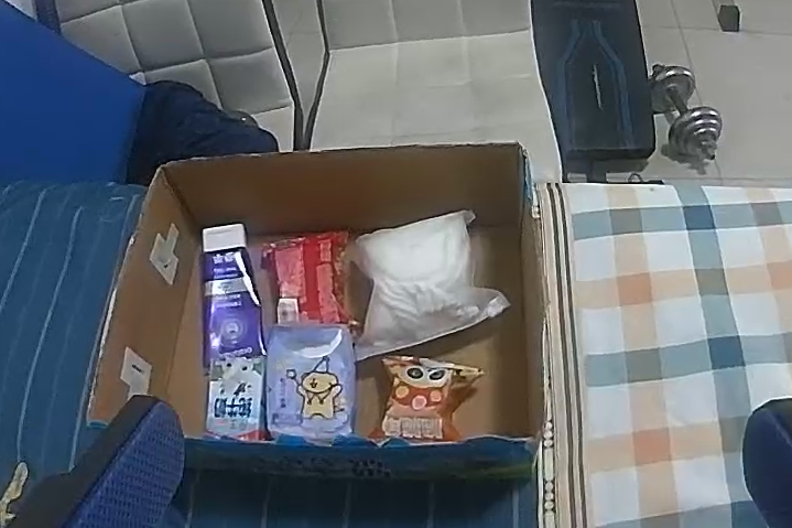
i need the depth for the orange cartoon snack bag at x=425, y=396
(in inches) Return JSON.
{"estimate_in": 21}
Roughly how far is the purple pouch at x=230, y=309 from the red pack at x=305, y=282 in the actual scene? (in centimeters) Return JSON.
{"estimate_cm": 8}
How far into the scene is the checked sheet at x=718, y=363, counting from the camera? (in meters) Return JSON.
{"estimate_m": 0.56}
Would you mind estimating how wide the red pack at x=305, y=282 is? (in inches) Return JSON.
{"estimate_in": 3}
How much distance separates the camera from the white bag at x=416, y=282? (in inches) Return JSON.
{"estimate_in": 23}
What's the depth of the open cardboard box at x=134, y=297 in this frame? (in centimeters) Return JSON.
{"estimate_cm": 54}
